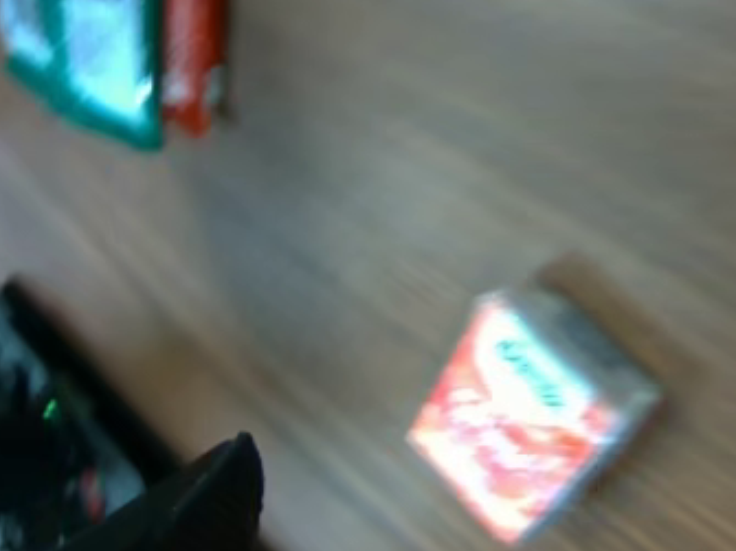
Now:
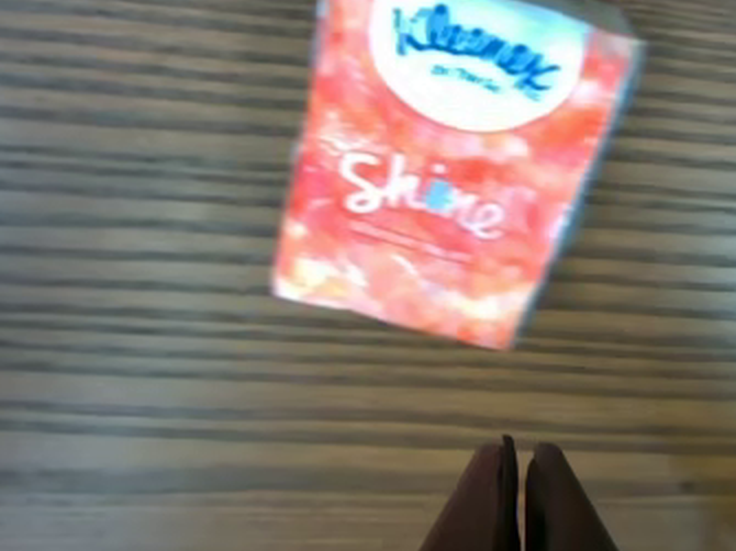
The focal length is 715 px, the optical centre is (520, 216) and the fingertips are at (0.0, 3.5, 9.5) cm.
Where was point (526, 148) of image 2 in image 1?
[545, 441]
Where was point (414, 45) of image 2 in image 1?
[499, 356]
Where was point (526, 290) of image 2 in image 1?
[527, 522]
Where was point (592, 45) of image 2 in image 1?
[590, 403]
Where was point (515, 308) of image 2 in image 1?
[518, 528]
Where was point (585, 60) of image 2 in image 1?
[584, 410]
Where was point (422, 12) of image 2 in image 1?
[503, 342]
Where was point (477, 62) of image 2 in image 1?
[528, 381]
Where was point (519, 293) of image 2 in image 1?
[523, 521]
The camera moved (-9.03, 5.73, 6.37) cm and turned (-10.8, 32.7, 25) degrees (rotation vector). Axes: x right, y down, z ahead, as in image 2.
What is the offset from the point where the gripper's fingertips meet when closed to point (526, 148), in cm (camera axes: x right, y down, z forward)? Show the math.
In image 1: (545, 441)
Lens distortion: small
Without the rotation = (545, 441) rotated by (10.8, -32.7, -25) degrees = (196, 378)
Shift in x = 196 - 526 = -330 px
Pixels from centre = 196 - 520 = -324 px
Depth = (focal length * move right - pixels from centre * move ahead) / shift = (715 * (-9.03) - (-324) * 6.37) / (-330) = (-6456.45 - (-2063.88)) / (-330) = -4392.57 / (-330) = 13.3 cm
Right of the camera = (x - centre x) * depth / focal length = (526 - 520) * 13.3 / 715 = 0.1 cm
Down from the camera = (y - centre y) * depth / focal length = (148 - 216) * 13.3 / 715 = -1.3 cm
Offset = (right, down, depth) - fingertips = (0.1, -1.3, 13.3) - (0.0, 3.5, 9.5) = (0.1, -4.8, 3.8) cm
If I closed now, would that point be between the fingertips? no
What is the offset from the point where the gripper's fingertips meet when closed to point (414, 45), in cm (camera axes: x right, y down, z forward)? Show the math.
In image 1: (499, 356)
Lens distortion: small
Without the rotation = (499, 356) rotated by (10.8, -32.7, -25) degrees = (98, 327)
Shift in x = 98 - 414 = -316 px
Pixels from centre = 98 - 520 = -422 px
Depth = (focal length * move right - pixels from centre * move ahead) / shift = (715 * (-9.03) - (-422) * 6.37) / (-316) = (-6456.45 - (-2688.14)) / (-316) = -3768.31 / (-316) = 11.9 cm
Right of the camera = (x - centre x) * depth / focal length = (414 - 520) * 11.9 / 715 = -1.8 cm
Down from the camera = (y - centre y) * depth / focal length = (45 - 216) * 11.9 / 715 = -2.8 cm
Offset = (right, down, depth) - fingertips = (-1.8, -2.8, 11.9) - (0.0, 3.5, 9.5) = (-1.8, -6.3, 2.4) cm
If I closed now, would that point be between the fingertips? no
